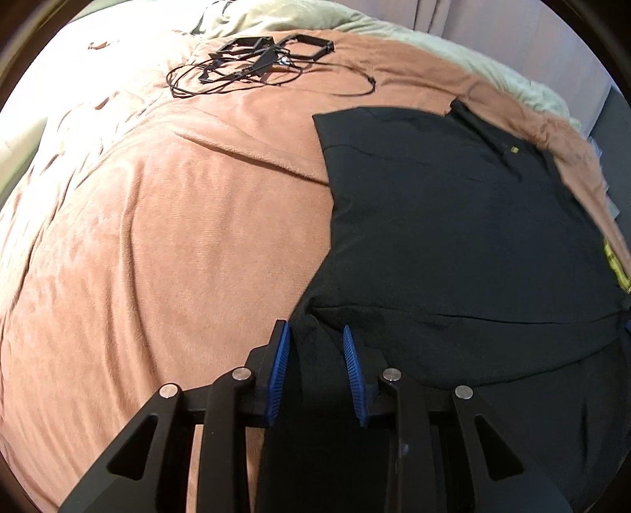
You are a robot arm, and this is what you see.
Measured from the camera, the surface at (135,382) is 102mm away.
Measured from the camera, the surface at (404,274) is 131mm away.
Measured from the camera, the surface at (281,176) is 188mm away.
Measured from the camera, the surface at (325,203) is 175mm away.
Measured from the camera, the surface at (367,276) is 132mm away.
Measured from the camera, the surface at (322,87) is 295mm away.
